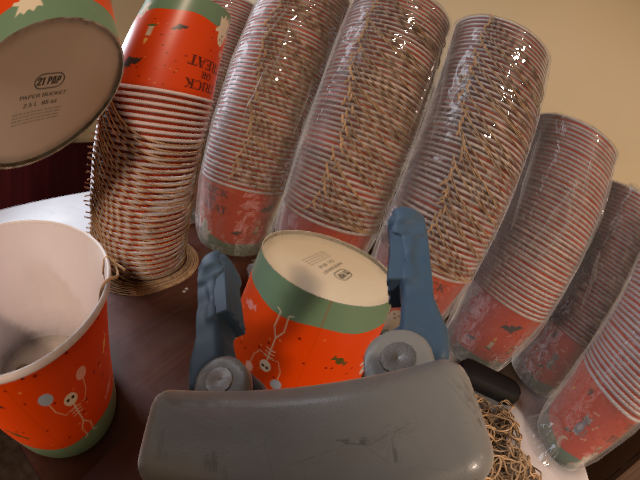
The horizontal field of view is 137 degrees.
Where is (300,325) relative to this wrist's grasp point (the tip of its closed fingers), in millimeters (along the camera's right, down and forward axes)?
(-10, 64, 80)

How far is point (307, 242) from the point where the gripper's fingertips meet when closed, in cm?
17.6

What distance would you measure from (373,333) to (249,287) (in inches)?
4.79

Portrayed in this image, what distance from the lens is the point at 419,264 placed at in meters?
0.087

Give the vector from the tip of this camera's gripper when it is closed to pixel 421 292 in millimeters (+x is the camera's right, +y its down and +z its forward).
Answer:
(37, 13, -46)

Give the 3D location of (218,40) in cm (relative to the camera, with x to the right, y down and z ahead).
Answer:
(-13.8, -27.0, 27.3)

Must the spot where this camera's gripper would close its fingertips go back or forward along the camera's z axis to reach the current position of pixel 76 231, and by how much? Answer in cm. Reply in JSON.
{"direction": "forward", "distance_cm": 4.0}

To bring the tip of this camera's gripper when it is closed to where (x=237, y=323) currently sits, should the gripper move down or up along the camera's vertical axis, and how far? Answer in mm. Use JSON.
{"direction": "down", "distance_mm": 28}

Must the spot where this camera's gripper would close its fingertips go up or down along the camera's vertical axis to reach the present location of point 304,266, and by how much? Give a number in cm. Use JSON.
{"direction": "down", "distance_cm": 2.1}

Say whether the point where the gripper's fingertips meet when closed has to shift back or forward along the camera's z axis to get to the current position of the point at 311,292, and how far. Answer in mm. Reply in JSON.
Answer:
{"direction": "forward", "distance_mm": 84}

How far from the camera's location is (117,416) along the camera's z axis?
15.4 centimetres

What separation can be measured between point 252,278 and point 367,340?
0.119m

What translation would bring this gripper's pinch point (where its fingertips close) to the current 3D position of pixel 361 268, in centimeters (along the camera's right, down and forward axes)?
(4.9, 2.7, 15.8)

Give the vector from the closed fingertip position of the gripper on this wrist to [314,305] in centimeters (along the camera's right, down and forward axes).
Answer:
(0.1, 4.6, 7.5)

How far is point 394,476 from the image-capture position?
28mm

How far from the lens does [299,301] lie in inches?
7.86

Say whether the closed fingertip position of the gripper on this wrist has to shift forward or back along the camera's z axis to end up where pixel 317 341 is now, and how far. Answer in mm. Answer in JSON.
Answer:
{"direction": "forward", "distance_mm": 82}

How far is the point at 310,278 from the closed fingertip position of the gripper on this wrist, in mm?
108

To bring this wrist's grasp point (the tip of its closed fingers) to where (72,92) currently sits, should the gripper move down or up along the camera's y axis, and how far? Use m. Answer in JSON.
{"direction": "up", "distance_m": 0.114}

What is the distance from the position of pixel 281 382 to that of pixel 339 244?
0.175m
